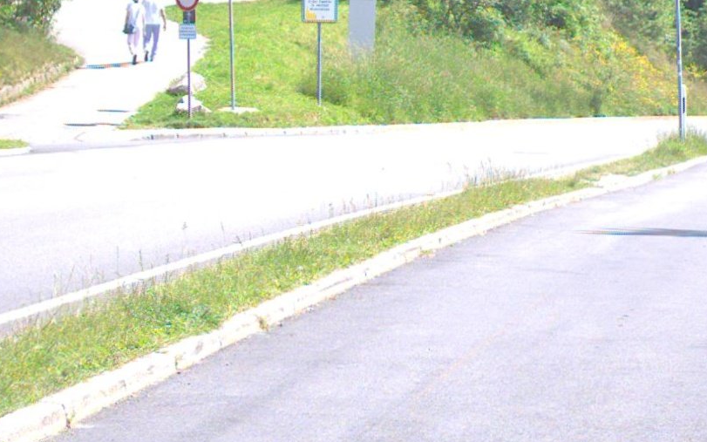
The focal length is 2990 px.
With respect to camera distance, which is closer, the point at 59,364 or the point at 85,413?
the point at 85,413

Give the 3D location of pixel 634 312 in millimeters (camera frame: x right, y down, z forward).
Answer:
(1624, 525, 17285)

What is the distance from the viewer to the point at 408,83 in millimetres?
71036

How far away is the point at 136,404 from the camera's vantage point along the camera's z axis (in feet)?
41.3

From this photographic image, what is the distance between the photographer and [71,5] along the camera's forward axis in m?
69.4

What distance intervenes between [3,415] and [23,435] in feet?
0.86

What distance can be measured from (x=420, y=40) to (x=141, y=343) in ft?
215

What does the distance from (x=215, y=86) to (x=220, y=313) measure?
48345mm

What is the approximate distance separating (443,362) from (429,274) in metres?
5.22

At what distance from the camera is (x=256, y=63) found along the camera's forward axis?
70.4 metres

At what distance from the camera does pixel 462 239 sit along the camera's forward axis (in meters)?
22.6

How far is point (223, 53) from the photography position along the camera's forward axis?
237 feet

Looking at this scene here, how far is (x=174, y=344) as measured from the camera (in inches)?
551

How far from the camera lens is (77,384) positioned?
12.5 meters

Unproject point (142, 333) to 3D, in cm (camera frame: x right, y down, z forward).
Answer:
(-100, 53, 1424)

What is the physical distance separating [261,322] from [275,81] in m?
51.2

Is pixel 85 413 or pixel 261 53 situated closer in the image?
pixel 85 413

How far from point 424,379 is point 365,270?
539 cm

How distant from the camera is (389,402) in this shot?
12828 mm

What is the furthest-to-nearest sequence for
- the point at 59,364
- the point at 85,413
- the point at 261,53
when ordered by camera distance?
the point at 261,53 → the point at 59,364 → the point at 85,413

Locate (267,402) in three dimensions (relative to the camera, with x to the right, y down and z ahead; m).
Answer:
(-0.37, 0.77, 12.78)

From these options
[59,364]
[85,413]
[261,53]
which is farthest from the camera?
[261,53]
